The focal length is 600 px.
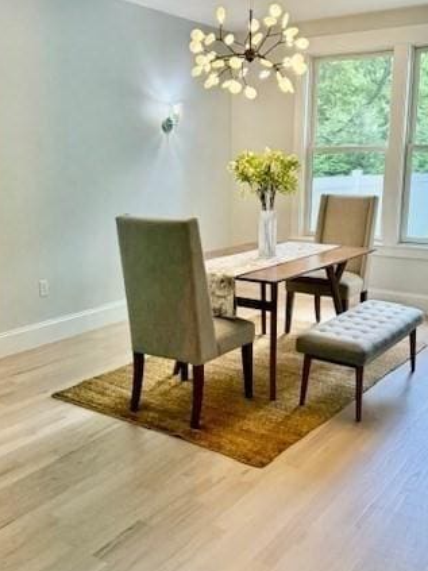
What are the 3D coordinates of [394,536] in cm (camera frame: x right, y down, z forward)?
(65, 90, 216)

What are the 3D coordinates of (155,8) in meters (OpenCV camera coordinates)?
(-0.48, -2.28, 4.89)

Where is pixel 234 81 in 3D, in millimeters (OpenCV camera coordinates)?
(121, -1225, 3571)

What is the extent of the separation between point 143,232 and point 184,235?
241 millimetres

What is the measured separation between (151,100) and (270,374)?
9.17ft

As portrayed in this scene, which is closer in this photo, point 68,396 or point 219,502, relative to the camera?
point 219,502

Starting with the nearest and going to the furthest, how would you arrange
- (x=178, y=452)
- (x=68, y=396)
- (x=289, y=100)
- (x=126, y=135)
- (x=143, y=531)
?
(x=143, y=531), (x=178, y=452), (x=68, y=396), (x=126, y=135), (x=289, y=100)

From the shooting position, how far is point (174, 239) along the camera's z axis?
2757mm

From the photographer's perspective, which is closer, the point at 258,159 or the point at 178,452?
the point at 178,452

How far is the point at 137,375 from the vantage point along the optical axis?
317 centimetres

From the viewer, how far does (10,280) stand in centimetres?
408

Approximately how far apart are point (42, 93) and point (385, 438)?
3.14 m

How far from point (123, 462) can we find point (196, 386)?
20.0 inches

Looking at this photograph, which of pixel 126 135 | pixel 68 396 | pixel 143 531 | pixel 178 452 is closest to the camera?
pixel 143 531

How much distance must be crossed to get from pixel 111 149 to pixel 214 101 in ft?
5.13

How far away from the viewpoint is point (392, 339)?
336 centimetres

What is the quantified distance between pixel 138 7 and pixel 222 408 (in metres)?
3.34

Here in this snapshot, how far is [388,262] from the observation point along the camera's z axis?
17.8ft

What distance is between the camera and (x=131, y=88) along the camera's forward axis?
483 cm

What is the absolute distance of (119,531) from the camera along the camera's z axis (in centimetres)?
218

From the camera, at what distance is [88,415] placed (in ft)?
10.4

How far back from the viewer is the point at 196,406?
2955mm

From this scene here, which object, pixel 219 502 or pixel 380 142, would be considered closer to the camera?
pixel 219 502
